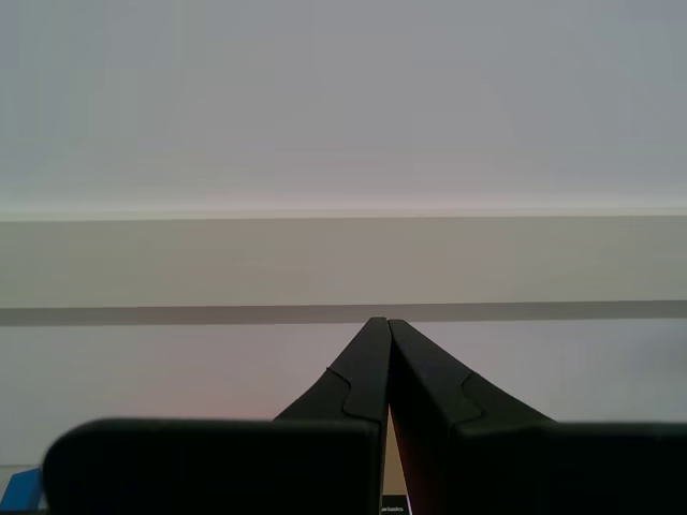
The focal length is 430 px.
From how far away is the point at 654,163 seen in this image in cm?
23.4

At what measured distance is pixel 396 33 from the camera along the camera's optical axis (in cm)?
23.8

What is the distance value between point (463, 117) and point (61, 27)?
0.247 m

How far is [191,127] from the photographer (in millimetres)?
257

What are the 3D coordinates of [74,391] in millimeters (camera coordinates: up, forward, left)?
(-93, 293, 188)

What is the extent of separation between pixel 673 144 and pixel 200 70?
10.74 inches

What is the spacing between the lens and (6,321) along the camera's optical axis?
0.289m

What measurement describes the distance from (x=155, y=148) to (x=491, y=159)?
7.96 inches

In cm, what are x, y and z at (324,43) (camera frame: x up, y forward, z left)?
(12.3, 24.3, 1.1)

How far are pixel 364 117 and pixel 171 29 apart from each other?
0.416ft

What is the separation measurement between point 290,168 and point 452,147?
0.096 metres

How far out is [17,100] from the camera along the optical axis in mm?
264

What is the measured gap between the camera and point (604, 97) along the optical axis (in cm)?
23.2

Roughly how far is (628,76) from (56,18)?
33.4 cm

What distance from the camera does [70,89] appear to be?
260 millimetres

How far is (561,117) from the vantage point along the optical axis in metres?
0.236

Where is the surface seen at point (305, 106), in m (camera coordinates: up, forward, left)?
(0.089, 0.248, 0.022)

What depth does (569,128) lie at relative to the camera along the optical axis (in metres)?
0.236
